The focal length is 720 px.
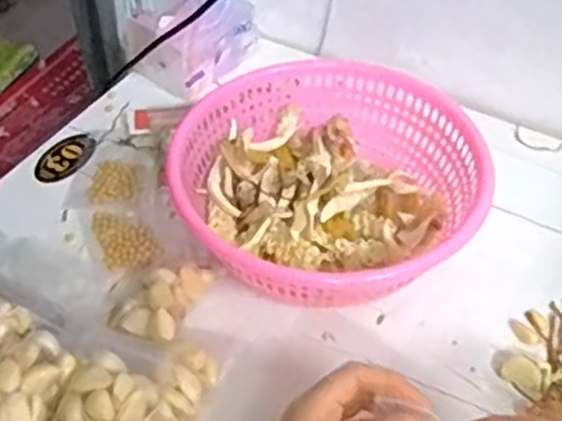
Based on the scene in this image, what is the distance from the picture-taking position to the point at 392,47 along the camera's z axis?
76.7cm

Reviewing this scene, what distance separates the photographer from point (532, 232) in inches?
25.34

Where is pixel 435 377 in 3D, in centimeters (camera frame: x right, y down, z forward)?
(11.2, 12.5, 56.0)

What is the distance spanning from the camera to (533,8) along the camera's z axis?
26.29 inches

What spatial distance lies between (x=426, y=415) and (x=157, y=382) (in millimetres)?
180

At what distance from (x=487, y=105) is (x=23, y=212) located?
1.536 feet

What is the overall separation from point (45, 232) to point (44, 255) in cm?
2.9

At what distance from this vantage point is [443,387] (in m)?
0.555

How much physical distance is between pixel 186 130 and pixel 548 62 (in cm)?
34.1

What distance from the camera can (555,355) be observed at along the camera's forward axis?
569 mm

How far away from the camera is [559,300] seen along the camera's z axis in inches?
23.68

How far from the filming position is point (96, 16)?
2.928 ft

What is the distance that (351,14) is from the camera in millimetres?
767

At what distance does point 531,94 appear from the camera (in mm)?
718

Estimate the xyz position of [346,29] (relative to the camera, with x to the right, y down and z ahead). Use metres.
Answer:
(0.066, -0.195, 0.781)

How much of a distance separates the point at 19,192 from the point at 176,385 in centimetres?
28.6

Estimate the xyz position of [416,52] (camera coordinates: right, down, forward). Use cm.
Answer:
(13.4, -16.3, 75.4)
